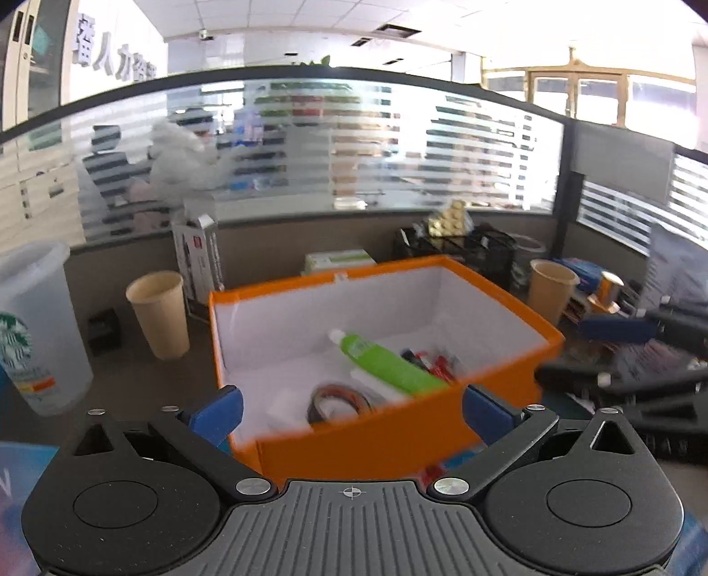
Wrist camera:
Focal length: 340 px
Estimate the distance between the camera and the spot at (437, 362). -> Around 37 cm.
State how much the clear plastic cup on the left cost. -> The photo can't show what the cup cost, so I can't tell.
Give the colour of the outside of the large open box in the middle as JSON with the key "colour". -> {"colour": "orange"}
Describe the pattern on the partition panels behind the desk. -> The panels have horizontal frosted stripes alternating with clear bands.
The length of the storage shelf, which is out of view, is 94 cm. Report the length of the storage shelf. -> 94 cm
